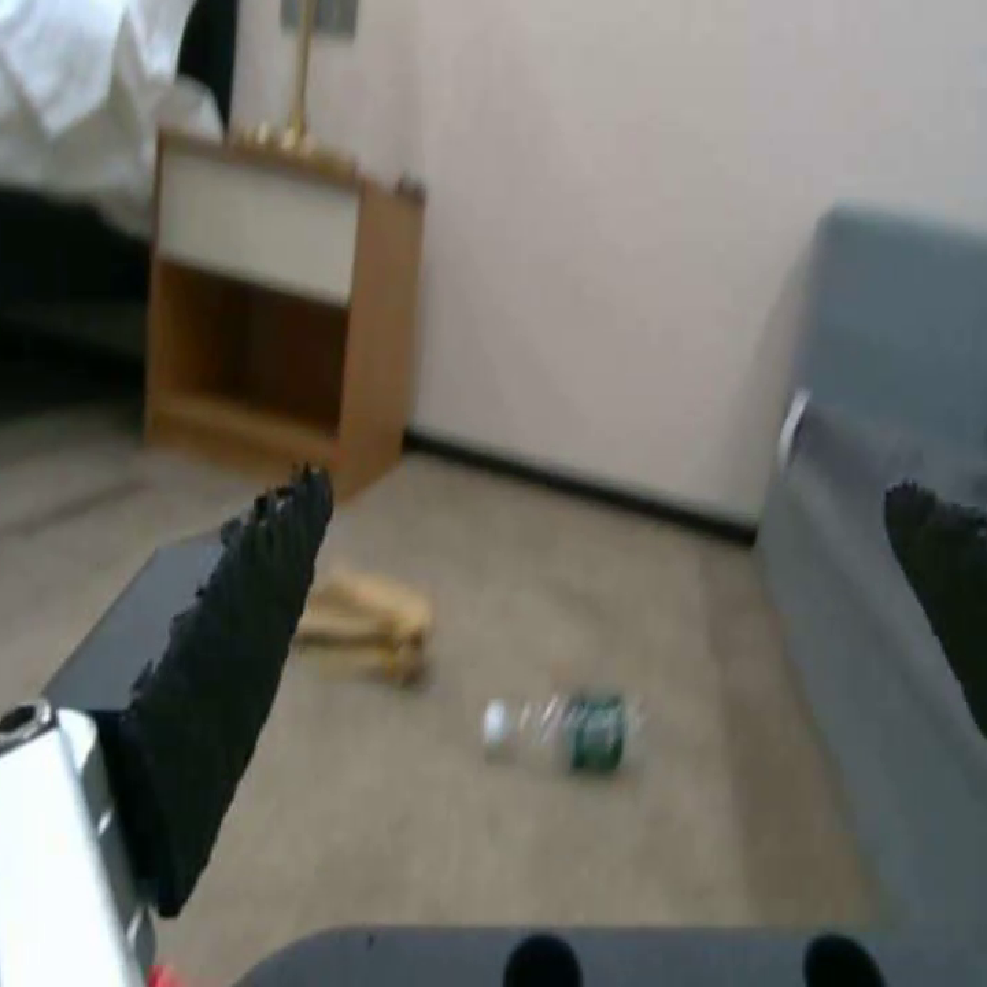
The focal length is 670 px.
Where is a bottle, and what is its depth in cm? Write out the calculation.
Pixel: (565, 725)
Opposite edges: (480, 733), (628, 733)
Apparent size = 628 - 480 = 148 px
True size: about 16.0 cm
Distance from the camera = focal length * true size / apparent size = 670 * 16.0 / 148 = 72.4 cm
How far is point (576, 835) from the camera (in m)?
0.65
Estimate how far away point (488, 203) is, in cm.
148.2
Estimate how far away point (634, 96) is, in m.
1.41
